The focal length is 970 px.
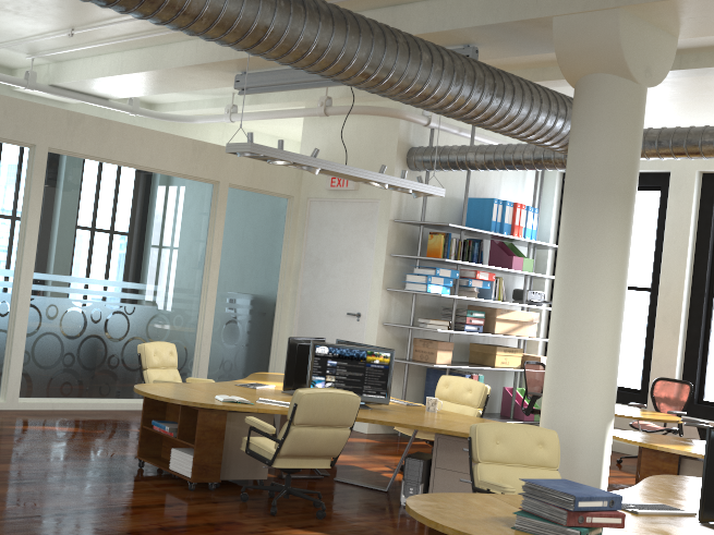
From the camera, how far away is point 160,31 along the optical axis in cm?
1057

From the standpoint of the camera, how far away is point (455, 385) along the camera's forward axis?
10918 millimetres

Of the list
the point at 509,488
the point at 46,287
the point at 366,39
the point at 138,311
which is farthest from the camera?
the point at 138,311

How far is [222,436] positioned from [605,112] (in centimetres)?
396

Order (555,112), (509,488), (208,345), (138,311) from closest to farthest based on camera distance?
(509,488) → (555,112) → (138,311) → (208,345)

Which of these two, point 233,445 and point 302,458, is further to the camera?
point 233,445

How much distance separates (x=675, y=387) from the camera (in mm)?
13921

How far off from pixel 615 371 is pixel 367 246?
5354mm

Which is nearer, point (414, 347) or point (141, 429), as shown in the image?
point (141, 429)

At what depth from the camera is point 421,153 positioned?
13.1m

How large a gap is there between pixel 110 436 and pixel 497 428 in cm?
441

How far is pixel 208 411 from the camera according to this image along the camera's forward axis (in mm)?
7980

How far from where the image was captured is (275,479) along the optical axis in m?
8.99

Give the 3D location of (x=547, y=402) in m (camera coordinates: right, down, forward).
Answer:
(1.44, 1.06, 8.40)

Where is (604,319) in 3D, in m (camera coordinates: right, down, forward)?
(1.83, 0.40, 8.27)

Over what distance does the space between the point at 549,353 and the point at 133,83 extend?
253 inches

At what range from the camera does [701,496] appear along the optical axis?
5.82 meters

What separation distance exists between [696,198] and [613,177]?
697 centimetres

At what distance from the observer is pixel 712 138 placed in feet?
34.1

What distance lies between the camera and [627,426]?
49.1ft

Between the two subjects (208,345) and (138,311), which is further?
(208,345)

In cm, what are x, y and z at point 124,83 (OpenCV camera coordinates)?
(-292, -238, 1218)

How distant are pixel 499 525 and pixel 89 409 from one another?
7301mm
